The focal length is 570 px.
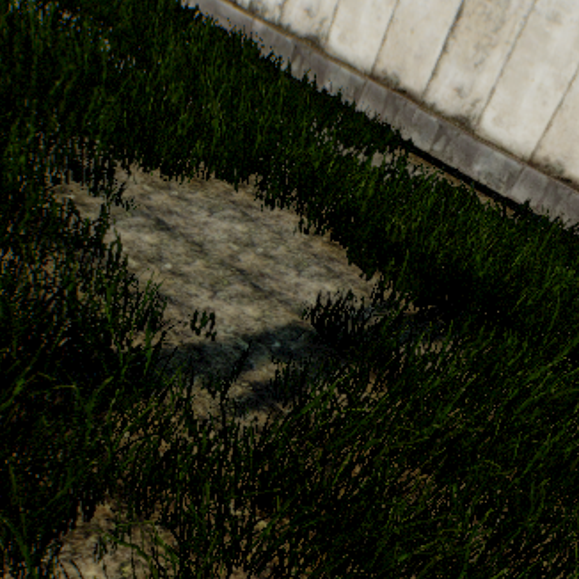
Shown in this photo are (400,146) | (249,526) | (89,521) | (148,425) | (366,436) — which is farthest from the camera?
(400,146)

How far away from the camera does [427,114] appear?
11.5 metres

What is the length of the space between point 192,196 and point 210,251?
1057 mm

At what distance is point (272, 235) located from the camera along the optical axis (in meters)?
5.36

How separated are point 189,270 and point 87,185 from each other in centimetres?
111

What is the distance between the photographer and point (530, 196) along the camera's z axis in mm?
10493

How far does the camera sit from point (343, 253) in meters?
5.60

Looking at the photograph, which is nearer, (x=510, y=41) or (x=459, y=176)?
(x=510, y=41)

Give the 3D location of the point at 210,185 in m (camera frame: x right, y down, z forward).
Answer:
(-0.71, -0.94, 5.92)

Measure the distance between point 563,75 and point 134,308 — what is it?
946 centimetres

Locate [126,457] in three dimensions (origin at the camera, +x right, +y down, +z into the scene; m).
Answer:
(-0.65, 0.69, 2.35)

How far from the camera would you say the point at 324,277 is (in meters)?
4.92

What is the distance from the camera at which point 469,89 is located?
11.0 metres

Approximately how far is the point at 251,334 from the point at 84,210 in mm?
1645

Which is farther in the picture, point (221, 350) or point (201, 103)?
point (201, 103)

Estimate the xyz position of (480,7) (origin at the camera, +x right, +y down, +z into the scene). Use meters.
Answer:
(3.46, -4.89, 10.66)

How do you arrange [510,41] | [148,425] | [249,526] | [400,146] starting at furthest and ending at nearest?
[400,146]
[510,41]
[148,425]
[249,526]

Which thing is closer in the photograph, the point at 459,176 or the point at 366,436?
the point at 366,436

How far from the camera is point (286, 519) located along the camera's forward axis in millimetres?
2438

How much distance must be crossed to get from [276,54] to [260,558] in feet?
41.8

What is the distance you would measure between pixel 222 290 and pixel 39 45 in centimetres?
354

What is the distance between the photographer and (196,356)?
3.34 meters

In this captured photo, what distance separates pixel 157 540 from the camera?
167 centimetres
